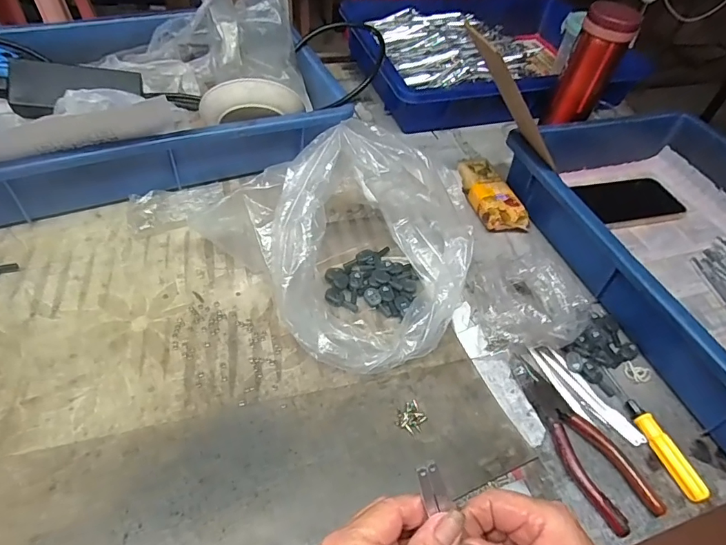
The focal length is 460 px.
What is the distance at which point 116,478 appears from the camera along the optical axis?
0.328 meters

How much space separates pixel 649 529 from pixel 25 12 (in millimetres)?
2007

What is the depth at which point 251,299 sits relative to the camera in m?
0.442

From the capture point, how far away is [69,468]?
1.080 feet

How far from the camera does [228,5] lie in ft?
1.719

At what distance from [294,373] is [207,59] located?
0.425m

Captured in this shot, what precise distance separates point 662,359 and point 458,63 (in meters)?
0.435

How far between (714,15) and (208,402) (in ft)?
7.921

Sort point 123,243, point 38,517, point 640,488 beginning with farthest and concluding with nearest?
point 123,243 → point 640,488 → point 38,517

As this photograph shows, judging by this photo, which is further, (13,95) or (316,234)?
(13,95)

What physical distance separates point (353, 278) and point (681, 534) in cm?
32.9

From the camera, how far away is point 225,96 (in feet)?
1.596

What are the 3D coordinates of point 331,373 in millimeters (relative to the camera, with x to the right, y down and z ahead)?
(-28, 88, 401)

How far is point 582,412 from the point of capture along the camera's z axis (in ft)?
1.299

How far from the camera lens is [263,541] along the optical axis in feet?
1.020

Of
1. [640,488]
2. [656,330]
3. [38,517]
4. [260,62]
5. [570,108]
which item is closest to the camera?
[38,517]

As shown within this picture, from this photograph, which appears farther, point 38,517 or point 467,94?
point 467,94

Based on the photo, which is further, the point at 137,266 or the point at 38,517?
the point at 137,266

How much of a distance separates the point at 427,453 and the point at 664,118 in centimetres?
56.9

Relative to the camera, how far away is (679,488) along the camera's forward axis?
358mm

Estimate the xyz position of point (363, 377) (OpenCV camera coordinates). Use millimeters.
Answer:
(1, 92, 402)

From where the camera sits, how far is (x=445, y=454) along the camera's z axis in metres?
0.361

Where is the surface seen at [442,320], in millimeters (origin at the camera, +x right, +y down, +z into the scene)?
(71, 43, 408)
